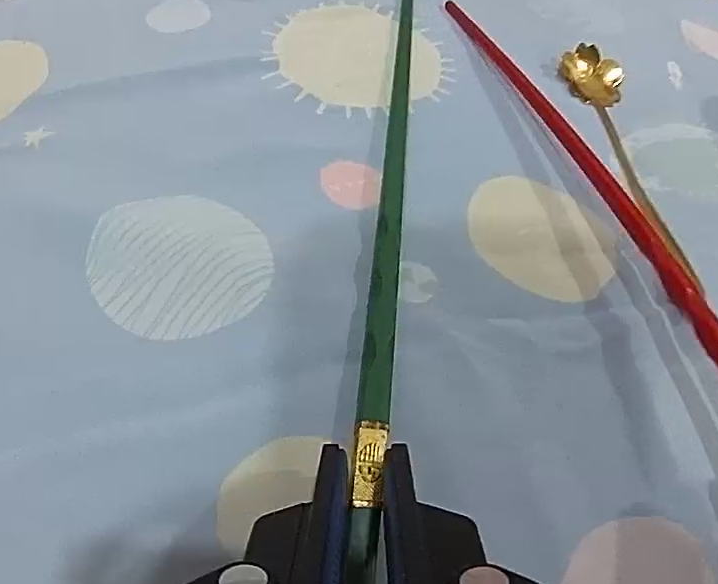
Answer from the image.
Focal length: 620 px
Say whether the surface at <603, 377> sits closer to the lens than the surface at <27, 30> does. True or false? true
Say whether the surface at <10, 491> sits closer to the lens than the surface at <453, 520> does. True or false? false
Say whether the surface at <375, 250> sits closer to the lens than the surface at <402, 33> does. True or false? true
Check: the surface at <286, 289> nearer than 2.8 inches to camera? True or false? false
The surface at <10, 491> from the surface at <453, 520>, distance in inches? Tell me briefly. Around 4 inches, point to point.
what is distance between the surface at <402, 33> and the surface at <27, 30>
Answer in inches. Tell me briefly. Just about 6 inches.
